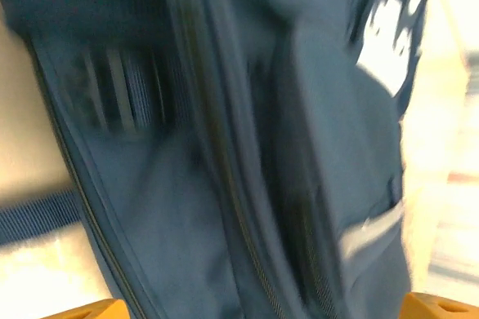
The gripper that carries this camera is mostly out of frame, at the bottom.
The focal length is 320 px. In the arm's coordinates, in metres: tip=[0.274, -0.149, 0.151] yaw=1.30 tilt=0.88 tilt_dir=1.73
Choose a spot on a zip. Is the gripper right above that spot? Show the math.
Zip: at (111, 259)
Going straight down, the gripper lands at: (99, 235)
Offset right in the image ~ 0.006 m
Offset up in the image ~ -0.015 m
Image right, in the arm's axes = (cos(yaw), sin(yaw)) = (cos(1.30), sin(1.30)) = (0.267, 0.964)
Image up, in the arm's axes = (-sin(yaw), cos(yaw)) = (-0.964, 0.267)
Move = offset right * image right + offset up * image up = 0.006 * (0.267, 0.964) + (-0.015) * (-0.964, 0.267) = (0.016, 0.002) m
Target = tip + move = (0.274, -0.149) + (0.016, 0.002) = (0.290, -0.147) m
Distance to move = sqrt(0.016**2 + 0.002**2) = 0.016 m
Lined up (within 0.02 m)? 0.016 < 0.02, so yes
